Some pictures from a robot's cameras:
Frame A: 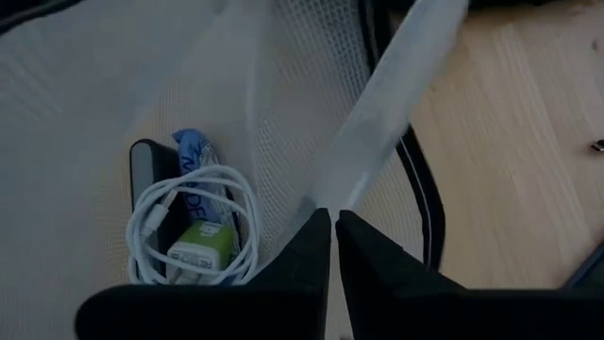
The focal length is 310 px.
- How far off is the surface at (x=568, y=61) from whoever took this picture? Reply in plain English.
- The surface at (x=568, y=61) lies at roughly 9.6 inches from the camera.
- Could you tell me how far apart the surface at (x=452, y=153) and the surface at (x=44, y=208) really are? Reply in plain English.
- The surface at (x=44, y=208) lies at a distance from the surface at (x=452, y=153) of about 13.4 inches.
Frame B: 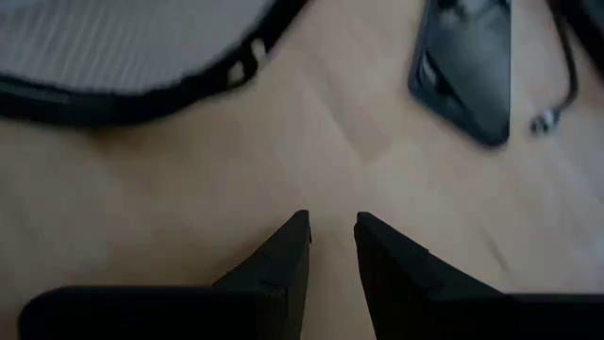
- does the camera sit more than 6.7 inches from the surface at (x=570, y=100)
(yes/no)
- Yes.
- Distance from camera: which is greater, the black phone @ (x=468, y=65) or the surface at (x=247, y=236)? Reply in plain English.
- Between the surface at (x=247, y=236) and the black phone @ (x=468, y=65), the one that lies farther from the camera is the black phone @ (x=468, y=65).
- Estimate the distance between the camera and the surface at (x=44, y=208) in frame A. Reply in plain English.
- The distance from the camera to the surface at (x=44, y=208) in frame A is 10.1 inches.
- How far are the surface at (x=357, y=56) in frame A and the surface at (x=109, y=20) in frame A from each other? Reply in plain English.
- In the real scene, the surface at (x=357, y=56) in frame A and the surface at (x=109, y=20) in frame A are separated by 8.6 inches, point to point.
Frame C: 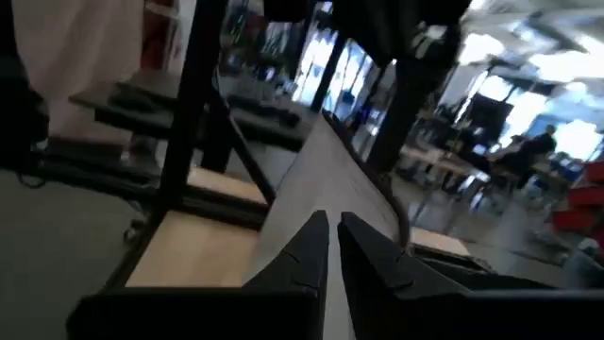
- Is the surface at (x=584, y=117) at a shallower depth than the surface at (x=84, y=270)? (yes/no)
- No.
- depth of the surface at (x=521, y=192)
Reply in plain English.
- The camera is separated from the surface at (x=521, y=192) by 156.7 inches.
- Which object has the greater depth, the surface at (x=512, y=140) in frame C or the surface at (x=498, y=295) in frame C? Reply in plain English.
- Of the surface at (x=512, y=140) in frame C and the surface at (x=498, y=295) in frame C, the one sitting further away is the surface at (x=512, y=140) in frame C.
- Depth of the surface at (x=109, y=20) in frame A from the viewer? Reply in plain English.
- The camera is separated from the surface at (x=109, y=20) in frame A by 10.5 inches.
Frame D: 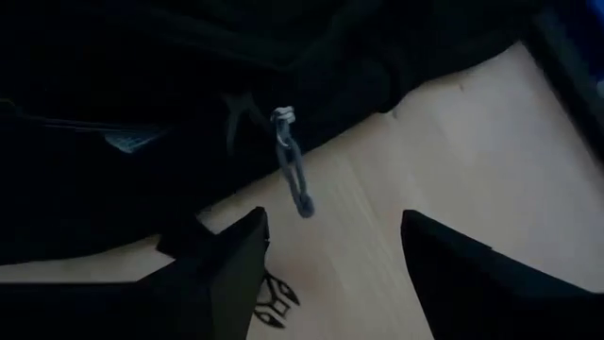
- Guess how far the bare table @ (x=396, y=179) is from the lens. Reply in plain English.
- The camera depth at the bare table @ (x=396, y=179) is 9.0 inches.
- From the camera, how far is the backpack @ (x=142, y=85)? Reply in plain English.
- The distance from the camera to the backpack @ (x=142, y=85) is 7.1 inches.
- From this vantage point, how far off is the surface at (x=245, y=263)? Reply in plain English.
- Looking through the camera, the surface at (x=245, y=263) is about 3.1 inches away.
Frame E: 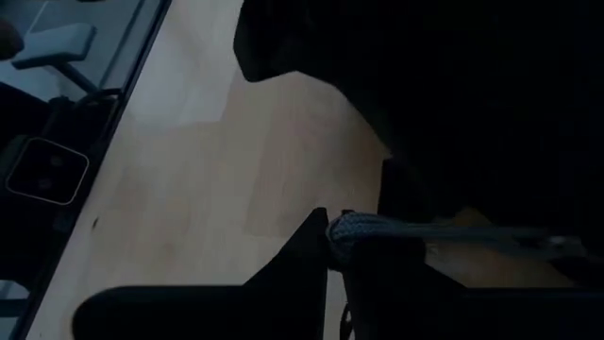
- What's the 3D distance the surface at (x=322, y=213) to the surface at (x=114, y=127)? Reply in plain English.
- As the crow flies, the surface at (x=322, y=213) to the surface at (x=114, y=127) is 9.9 inches.
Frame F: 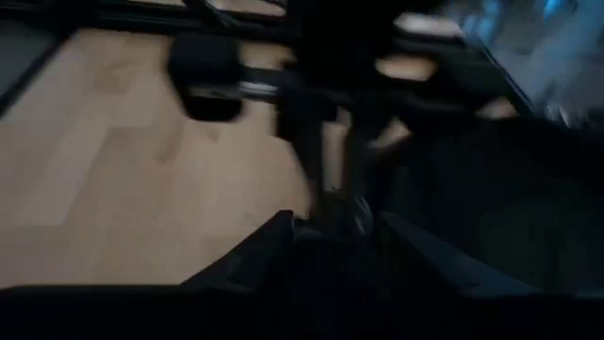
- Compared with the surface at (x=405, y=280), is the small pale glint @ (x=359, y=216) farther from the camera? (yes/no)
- Yes.
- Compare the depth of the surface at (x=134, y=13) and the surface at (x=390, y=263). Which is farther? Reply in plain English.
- Seen from the camera, of the surface at (x=134, y=13) and the surface at (x=390, y=263) the further one is the surface at (x=134, y=13).
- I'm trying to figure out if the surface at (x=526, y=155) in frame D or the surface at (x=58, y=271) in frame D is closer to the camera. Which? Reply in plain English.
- Between the surface at (x=526, y=155) in frame D and the surface at (x=58, y=271) in frame D, the one that comes first in depth is the surface at (x=58, y=271) in frame D.
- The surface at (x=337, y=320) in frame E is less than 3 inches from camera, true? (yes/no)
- No.
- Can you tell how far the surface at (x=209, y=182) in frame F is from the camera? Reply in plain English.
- From the lens, the surface at (x=209, y=182) in frame F is about 12.9 inches away.
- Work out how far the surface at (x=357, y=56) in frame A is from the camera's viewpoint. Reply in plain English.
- The distance from the camera to the surface at (x=357, y=56) in frame A is 9.9 inches.
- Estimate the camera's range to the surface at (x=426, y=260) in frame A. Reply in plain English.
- The surface at (x=426, y=260) in frame A appears at a camera distance of 9.4 inches.
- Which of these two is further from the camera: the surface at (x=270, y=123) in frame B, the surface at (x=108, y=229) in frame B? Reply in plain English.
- Between the surface at (x=270, y=123) in frame B and the surface at (x=108, y=229) in frame B, the one lying at greater depth is the surface at (x=270, y=123) in frame B.
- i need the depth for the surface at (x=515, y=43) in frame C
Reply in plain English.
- The distance between the lens and the surface at (x=515, y=43) in frame C is 147.8 inches.
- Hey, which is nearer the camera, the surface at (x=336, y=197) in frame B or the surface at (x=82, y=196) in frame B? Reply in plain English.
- Weighing the surface at (x=336, y=197) in frame B against the surface at (x=82, y=196) in frame B for camera distance, the nearer is the surface at (x=82, y=196) in frame B.
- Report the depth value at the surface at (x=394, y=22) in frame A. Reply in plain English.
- The range from the camera to the surface at (x=394, y=22) in frame A is 9.9 inches.
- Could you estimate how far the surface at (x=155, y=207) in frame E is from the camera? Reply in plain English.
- The camera depth at the surface at (x=155, y=207) in frame E is 8.4 inches.
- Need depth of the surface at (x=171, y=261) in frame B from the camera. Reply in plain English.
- The z-distance from the camera to the surface at (x=171, y=261) in frame B is 3.7 inches.
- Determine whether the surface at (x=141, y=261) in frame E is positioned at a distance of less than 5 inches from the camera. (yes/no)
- No.
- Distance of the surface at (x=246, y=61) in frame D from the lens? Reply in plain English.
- Seen from the camera, the surface at (x=246, y=61) in frame D lies at a depth of 7.1 inches.
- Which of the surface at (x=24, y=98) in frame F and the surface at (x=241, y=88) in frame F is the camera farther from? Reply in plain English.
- As for the surface at (x=24, y=98) in frame F and the surface at (x=241, y=88) in frame F, the farther away is the surface at (x=24, y=98) in frame F.
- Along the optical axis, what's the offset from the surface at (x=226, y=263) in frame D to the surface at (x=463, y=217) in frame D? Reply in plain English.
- The distance from the camera to the surface at (x=463, y=217) in frame D minus the distance to the surface at (x=226, y=263) in frame D comes out to 6.4 inches.
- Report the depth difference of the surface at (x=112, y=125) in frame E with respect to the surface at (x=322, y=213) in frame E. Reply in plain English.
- Compared with the surface at (x=322, y=213) in frame E, the surface at (x=112, y=125) in frame E is farther from the lens by 6.8 inches.
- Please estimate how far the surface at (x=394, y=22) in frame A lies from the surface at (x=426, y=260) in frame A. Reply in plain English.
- The surface at (x=394, y=22) in frame A and the surface at (x=426, y=260) in frame A are 7.6 inches apart.
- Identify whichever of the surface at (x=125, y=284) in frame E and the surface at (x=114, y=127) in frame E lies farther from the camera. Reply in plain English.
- Of the surface at (x=125, y=284) in frame E and the surface at (x=114, y=127) in frame E, the camera is farther from the surface at (x=114, y=127) in frame E.
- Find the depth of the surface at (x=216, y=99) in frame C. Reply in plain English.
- The z-distance from the camera to the surface at (x=216, y=99) in frame C is 18.4 inches.
